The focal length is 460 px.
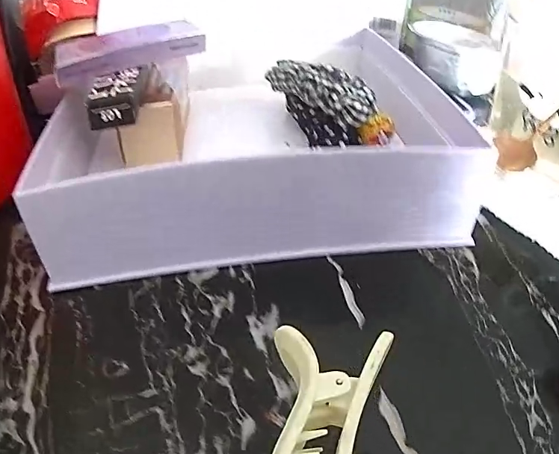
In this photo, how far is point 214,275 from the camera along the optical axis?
216 mm

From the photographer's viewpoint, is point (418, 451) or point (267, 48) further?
point (267, 48)

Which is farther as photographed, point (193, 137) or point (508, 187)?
point (193, 137)

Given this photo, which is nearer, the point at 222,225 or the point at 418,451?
the point at 418,451

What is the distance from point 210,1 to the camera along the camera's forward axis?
1.171ft

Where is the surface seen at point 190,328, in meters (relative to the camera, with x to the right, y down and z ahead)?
(-0.039, 0.043, 0.192)

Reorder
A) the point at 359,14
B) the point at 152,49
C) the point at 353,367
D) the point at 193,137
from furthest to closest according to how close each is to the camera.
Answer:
the point at 359,14
the point at 193,137
the point at 152,49
the point at 353,367

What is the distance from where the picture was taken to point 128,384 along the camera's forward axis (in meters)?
0.170

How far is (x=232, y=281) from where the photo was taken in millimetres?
213

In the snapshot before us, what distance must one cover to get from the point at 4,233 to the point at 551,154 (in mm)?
338

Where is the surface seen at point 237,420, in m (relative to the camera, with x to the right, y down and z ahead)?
(-0.016, 0.071, 0.158)

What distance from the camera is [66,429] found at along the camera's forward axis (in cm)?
15.4

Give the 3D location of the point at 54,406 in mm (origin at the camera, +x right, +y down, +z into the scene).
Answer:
(-94, 68, 161)

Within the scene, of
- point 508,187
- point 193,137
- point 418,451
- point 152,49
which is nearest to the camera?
point 418,451

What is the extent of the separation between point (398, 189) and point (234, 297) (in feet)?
0.296

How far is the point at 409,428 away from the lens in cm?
15.4

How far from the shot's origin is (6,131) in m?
0.258

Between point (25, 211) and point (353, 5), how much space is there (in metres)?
0.316

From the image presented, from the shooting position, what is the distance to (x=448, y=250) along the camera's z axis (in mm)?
231

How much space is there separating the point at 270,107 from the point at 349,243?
0.548 ft

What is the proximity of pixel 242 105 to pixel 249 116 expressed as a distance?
22 mm

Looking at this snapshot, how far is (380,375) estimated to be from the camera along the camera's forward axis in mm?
172

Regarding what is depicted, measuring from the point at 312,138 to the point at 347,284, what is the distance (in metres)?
0.114
